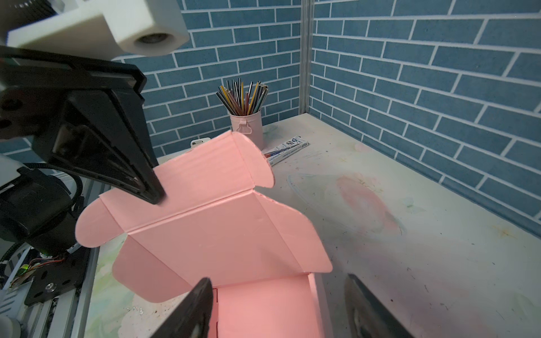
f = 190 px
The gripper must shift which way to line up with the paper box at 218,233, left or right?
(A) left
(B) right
A
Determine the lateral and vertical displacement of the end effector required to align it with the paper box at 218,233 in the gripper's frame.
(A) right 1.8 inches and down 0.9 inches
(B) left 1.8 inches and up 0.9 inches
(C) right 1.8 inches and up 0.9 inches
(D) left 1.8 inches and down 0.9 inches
D
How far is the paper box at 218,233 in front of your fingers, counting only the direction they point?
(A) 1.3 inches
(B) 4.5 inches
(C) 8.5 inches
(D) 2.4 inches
D
